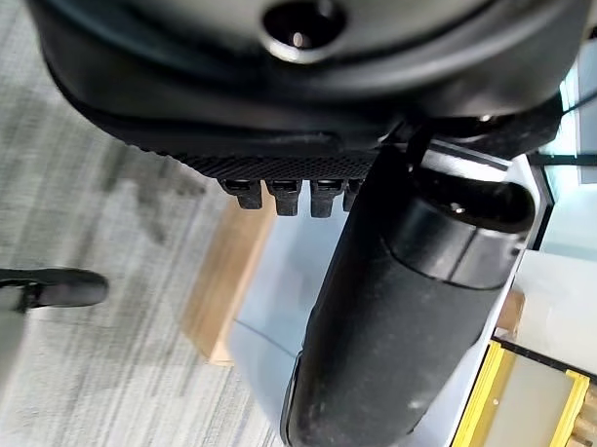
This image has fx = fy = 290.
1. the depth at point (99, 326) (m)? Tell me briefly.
Point (99, 326) has a depth from the camera of 0.571 meters.
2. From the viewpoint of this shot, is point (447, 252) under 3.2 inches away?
yep
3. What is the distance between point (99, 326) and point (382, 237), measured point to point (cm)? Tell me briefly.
Point (99, 326) and point (382, 237) sit about 67.3 centimeters from each other.
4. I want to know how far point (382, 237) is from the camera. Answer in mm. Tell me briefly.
Seen from the camera, point (382, 237) lies at a depth of 62 millimeters.
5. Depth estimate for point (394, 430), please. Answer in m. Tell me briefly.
In camera coordinates, point (394, 430) has a depth of 0.075 meters.
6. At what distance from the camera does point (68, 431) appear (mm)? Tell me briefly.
Point (68, 431) appears at a camera distance of 568 millimeters.
